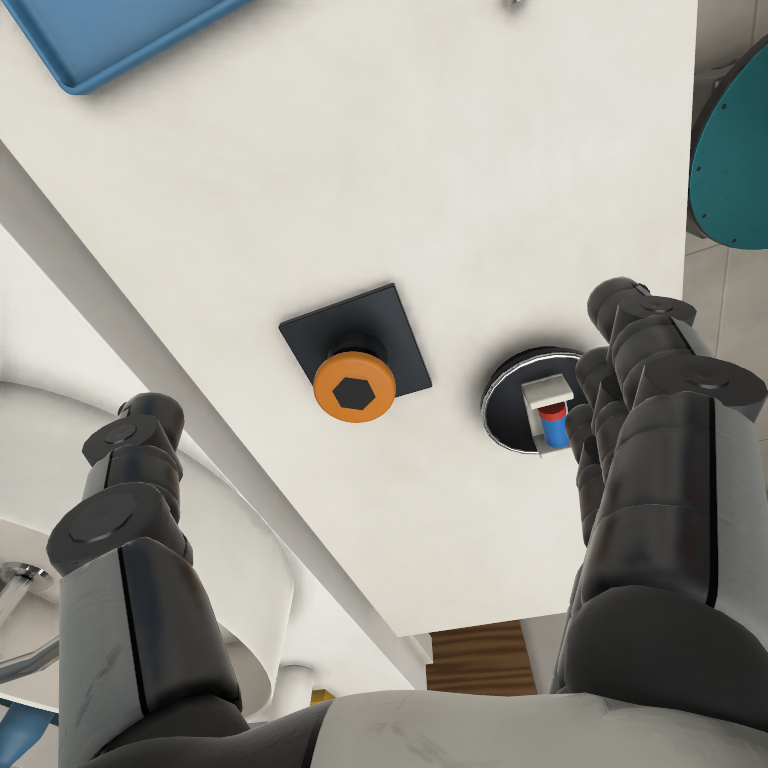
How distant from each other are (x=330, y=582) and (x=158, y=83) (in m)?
0.655

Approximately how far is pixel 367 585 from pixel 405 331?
0.453 metres

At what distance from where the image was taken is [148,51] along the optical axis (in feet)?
0.779

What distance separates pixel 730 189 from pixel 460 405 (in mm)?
888

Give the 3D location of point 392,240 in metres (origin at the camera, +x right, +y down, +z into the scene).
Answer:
(0.007, -0.114, 0.316)

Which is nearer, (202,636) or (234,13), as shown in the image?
(202,636)

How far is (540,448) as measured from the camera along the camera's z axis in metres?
0.375

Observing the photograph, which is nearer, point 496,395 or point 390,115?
point 390,115

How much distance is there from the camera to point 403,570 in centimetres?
59.5

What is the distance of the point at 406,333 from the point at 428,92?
173 millimetres

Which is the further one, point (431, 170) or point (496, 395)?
point (496, 395)

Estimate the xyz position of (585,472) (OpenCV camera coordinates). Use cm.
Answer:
(6.0, 2.6, 11.9)

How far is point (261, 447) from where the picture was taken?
1.482ft

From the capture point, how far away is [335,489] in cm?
49.1

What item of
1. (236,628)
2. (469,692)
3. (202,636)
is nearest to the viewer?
(202,636)

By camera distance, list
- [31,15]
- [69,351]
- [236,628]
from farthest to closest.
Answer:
1. [236,628]
2. [69,351]
3. [31,15]

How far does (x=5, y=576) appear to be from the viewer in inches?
23.31

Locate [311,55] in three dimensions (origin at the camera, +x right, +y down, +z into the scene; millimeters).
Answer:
(-46, -206, 251)

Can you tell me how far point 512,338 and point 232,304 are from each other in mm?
252

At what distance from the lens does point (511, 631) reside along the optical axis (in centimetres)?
162.8

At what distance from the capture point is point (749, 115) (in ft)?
2.506

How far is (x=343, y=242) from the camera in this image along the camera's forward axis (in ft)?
1.042

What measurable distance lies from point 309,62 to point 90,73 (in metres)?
0.140
